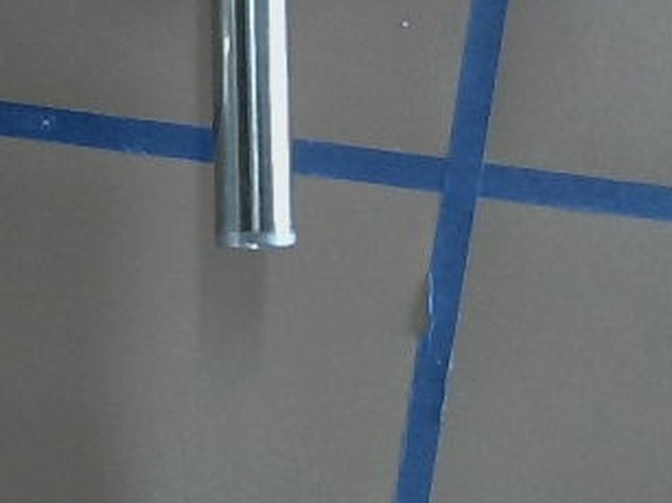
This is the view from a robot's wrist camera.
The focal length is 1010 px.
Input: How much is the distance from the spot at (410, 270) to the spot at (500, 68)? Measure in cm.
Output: 6.2
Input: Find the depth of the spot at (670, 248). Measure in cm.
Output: 30.1
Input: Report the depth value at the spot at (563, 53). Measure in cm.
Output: 28.8
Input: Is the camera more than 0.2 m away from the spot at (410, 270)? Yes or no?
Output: Yes
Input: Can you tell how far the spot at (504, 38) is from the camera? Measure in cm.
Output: 28.5
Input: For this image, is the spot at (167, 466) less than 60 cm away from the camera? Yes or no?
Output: Yes
